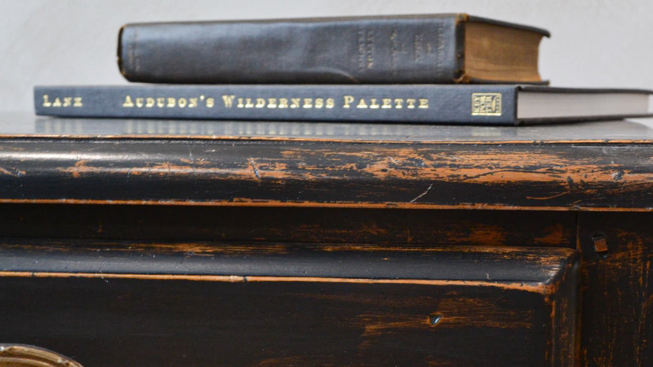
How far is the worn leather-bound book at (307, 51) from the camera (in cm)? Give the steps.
Opposite edges: (117, 46), (537, 46)
Actual size ≈ 27.8 cm
Apparent size = 537 − 117 = 420 px
Focal length ≈ 2080 px
Distance from the camera = focal length × actual size ÷ apparent size = 2080 × 27.8 ÷ 420 = 137.7 cm
